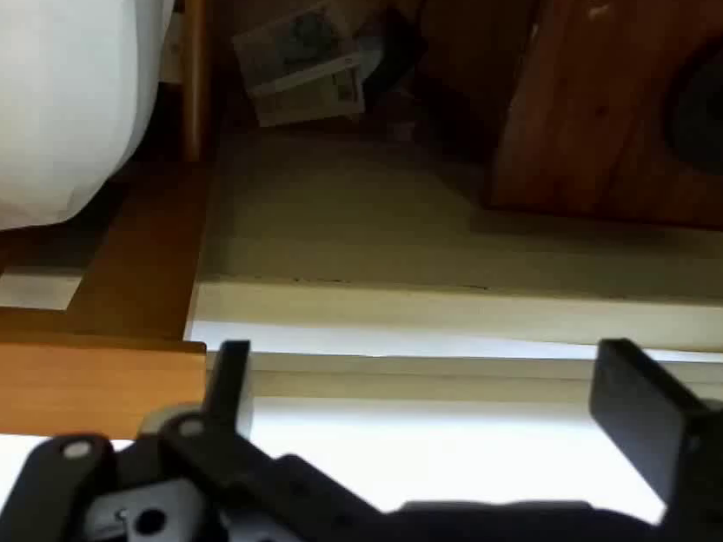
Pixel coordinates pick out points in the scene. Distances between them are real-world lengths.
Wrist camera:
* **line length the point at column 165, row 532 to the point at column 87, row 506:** 2.2 centimeters
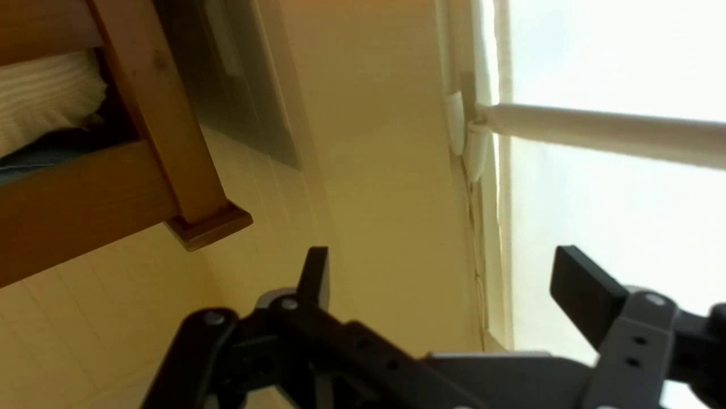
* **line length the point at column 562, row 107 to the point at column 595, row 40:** 3.0 centimeters
